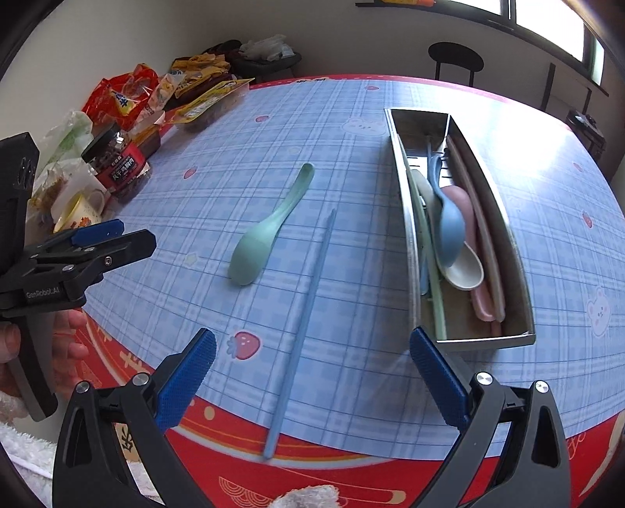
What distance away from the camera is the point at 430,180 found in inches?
8.22

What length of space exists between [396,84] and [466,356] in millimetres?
499

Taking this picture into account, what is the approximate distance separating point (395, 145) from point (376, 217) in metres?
0.078

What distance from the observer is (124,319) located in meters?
0.219

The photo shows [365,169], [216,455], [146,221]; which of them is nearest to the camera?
[216,455]

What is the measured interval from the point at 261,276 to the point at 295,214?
0.240ft

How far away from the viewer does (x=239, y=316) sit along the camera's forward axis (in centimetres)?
19.7

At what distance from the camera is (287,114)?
36.2 cm

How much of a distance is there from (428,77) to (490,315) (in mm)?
1251

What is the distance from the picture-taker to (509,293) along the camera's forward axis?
136mm

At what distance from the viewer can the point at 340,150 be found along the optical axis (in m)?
0.282

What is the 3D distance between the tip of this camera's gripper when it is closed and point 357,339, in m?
0.057

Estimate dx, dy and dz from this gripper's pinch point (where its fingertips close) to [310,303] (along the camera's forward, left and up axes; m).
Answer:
(0.061, 0.001, 0.001)

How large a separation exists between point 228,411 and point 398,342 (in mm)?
144

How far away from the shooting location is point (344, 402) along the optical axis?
0.485 feet

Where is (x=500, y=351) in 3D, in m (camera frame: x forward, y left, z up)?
(0.136, -0.150, -0.073)

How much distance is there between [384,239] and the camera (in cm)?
20.7

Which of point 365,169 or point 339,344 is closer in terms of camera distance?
point 339,344

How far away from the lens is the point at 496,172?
221 millimetres

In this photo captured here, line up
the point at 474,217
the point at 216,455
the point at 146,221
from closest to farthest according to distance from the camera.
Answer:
the point at 216,455 < the point at 474,217 < the point at 146,221

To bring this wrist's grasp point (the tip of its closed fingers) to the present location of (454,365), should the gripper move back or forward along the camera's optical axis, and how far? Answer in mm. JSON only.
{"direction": "back", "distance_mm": 57}

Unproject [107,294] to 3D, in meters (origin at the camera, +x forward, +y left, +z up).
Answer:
(0.246, 0.288, -0.048)

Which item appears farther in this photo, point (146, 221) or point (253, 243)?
point (146, 221)

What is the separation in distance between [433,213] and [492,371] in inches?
5.62

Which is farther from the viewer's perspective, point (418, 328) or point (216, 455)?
point (216, 455)

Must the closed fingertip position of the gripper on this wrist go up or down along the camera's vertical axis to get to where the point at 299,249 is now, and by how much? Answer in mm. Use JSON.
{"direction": "up", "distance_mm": 46}

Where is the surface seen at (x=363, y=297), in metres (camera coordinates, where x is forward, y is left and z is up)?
(0.184, -0.041, -0.030)
